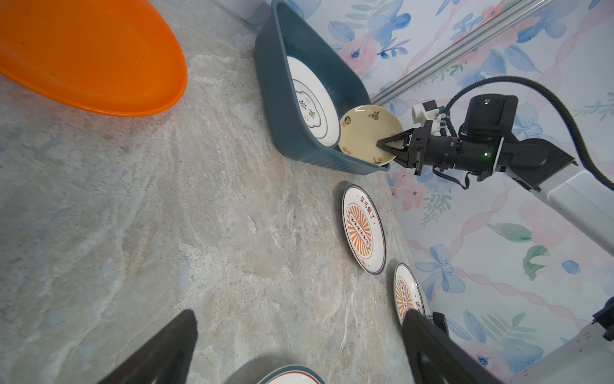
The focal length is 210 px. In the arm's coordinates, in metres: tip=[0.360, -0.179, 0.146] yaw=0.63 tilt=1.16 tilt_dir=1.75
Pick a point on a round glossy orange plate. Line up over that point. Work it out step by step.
Round glossy orange plate: at (97, 53)
Going straight down, the gripper lands at: (181, 324)
Offset right in the image: about -0.123 m
Offset up in the image: about 0.194 m
Image right, in the arm's axes = (cos(yaw), sin(yaw)) = (cos(0.63), sin(0.63)) = (0.808, 0.589)
Image up, in the arm's axes = (-sin(yaw), cos(yaw)) = (-0.589, 0.808)
Move = offset right * image right + offset up * image up = -0.123 * (0.808, 0.589) + 0.194 * (-0.589, 0.808) = (-0.214, 0.084) m
Target = tip + move = (0.360, -0.179) + (-0.214, 0.084) = (0.146, -0.095) m
Length of the move = sqrt((-0.214)^2 + 0.084^2) = 0.230 m
Already lined up (within 0.02 m)? 0.230 >= 0.02, so no
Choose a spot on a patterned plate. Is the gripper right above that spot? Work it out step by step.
Patterned plate: at (363, 228)
Going straight down, the gripper lands at: (181, 324)
Offset right in the image: about 0.332 m
Offset up in the image: about 0.169 m
Image right, in the arm's axes = (cos(yaw), sin(yaw)) = (cos(0.63), sin(0.63)) = (0.808, 0.589)
Image up, in the arm's axes = (-sin(yaw), cos(yaw)) = (-0.589, 0.808)
Move = offset right * image right + offset up * image up = 0.332 * (0.808, 0.589) + 0.169 * (-0.589, 0.808) = (0.169, 0.332) m
Target = tip + move = (0.360, -0.179) + (0.169, 0.332) = (0.529, 0.153) m
Length of the move = sqrt(0.169^2 + 0.332^2) = 0.373 m
Lined up (within 0.02 m)? 0.373 >= 0.02, so no
